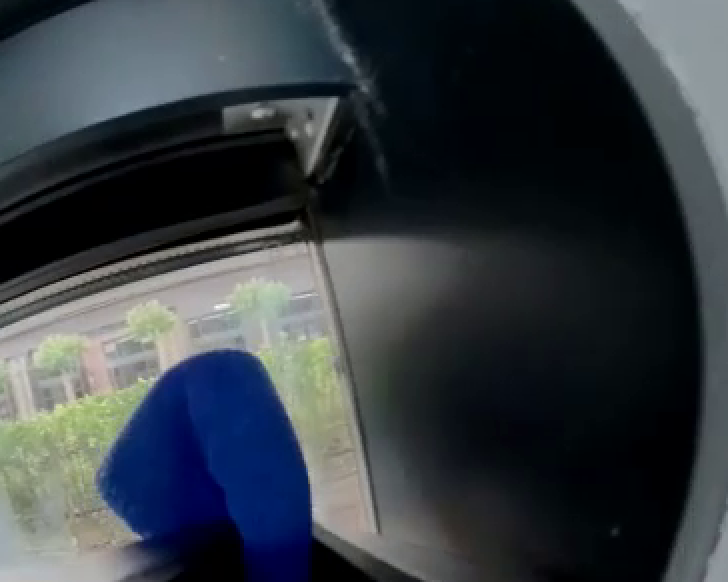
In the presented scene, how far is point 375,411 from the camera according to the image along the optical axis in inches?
4.62

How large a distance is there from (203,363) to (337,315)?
0.058 m

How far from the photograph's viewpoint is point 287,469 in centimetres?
7.8

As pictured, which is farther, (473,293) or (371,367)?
(371,367)

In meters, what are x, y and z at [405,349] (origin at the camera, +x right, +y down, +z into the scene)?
(0.013, 0.018, 0.096)

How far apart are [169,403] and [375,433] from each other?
8.4cm

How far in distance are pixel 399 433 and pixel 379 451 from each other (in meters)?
0.022

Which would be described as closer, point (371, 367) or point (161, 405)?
point (161, 405)

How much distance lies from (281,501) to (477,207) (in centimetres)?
9.1

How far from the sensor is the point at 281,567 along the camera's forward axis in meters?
0.062

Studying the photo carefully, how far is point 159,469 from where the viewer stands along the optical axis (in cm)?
7.4

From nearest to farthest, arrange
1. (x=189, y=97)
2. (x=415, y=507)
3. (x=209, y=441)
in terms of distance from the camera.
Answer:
(x=189, y=97)
(x=209, y=441)
(x=415, y=507)

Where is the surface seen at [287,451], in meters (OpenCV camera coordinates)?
(-0.022, 0.049, 0.081)

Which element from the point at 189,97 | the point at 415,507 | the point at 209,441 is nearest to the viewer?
the point at 189,97

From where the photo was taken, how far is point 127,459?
7.2cm

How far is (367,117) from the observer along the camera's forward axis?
8.1 centimetres

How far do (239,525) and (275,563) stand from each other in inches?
0.63

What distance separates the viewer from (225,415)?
0.269ft

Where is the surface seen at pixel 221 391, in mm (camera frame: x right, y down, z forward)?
(-45, 31, 85)

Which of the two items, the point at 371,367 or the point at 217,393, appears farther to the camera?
the point at 371,367

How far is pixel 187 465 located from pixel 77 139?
99 mm

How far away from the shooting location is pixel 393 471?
11.2cm

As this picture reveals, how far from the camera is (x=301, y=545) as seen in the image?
0.066m
